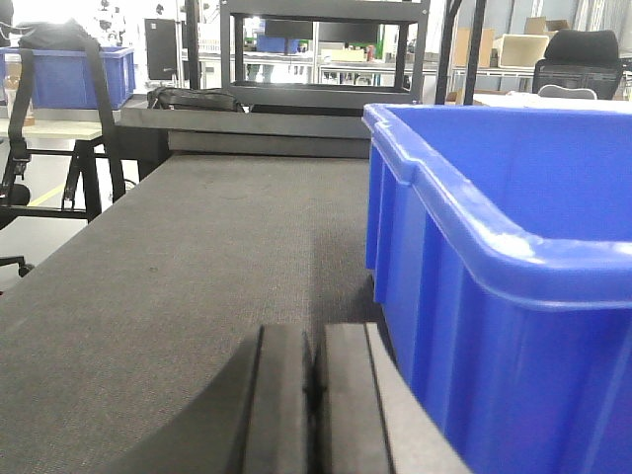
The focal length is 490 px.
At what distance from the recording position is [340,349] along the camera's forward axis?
92mm

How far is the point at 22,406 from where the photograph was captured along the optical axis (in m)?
0.328

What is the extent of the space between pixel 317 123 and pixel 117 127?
1.910 feet

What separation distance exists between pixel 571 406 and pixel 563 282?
0.063m

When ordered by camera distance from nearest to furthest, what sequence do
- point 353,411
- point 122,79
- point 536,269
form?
point 353,411 < point 536,269 < point 122,79

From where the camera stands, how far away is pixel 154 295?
0.469m

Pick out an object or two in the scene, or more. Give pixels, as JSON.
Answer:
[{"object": "large glossy blue plastic bin", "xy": [494, 297]}]

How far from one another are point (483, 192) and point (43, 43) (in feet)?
4.335

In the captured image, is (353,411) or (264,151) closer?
(353,411)

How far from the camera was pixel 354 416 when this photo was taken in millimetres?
75

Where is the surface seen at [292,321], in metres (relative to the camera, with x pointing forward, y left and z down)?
(0.429, 0.010, 0.093)

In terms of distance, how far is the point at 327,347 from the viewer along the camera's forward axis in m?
0.092

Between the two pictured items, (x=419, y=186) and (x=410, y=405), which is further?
(x=419, y=186)

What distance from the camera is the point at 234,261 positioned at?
21.47 inches

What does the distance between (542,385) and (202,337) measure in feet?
0.937

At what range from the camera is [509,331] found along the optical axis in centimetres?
17.5

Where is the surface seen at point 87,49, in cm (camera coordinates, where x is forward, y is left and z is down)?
(119.0, 52.6, -40.4)

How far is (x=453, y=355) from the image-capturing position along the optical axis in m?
0.217
